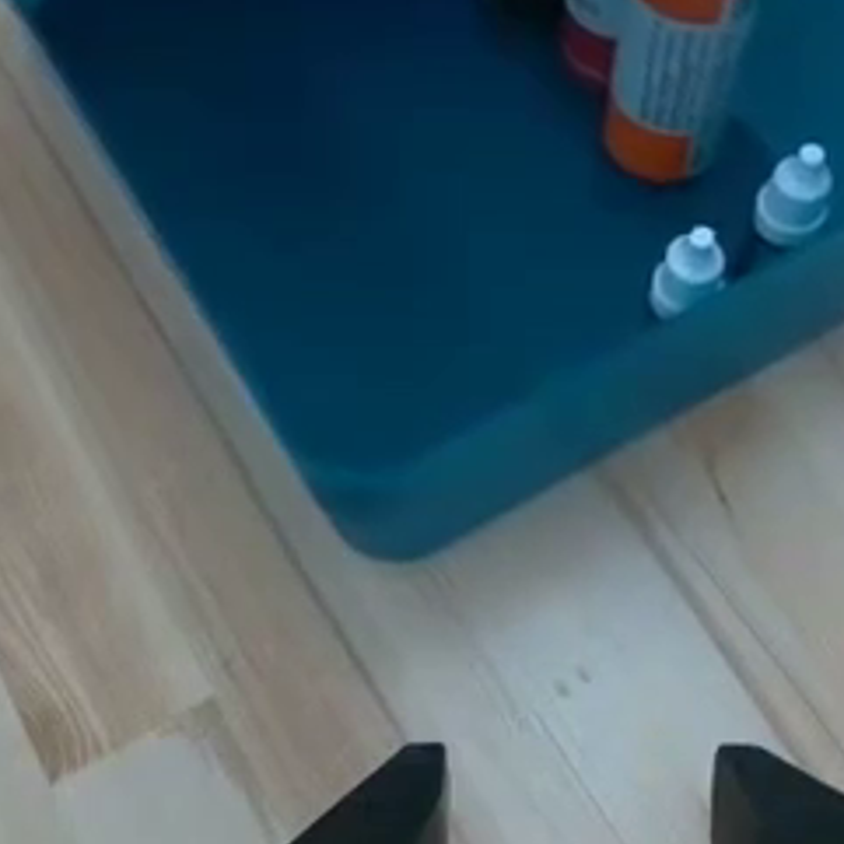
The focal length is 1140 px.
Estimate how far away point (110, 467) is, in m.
0.303
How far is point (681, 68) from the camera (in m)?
0.291
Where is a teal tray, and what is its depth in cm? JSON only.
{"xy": [348, 127], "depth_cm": 34.2}
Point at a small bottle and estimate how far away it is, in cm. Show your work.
Position in the image: (698, 29)
Edge pixels: (618, 50), (732, 72)
Span in the image = √((732 - 618)² + (72 - 50)²) = 116 px
Real span ≈ 3.0 cm
Distance = focal length × real span / span in the image = 1140 × 3.0 / 116 = 29.5 cm
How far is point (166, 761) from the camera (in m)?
0.274
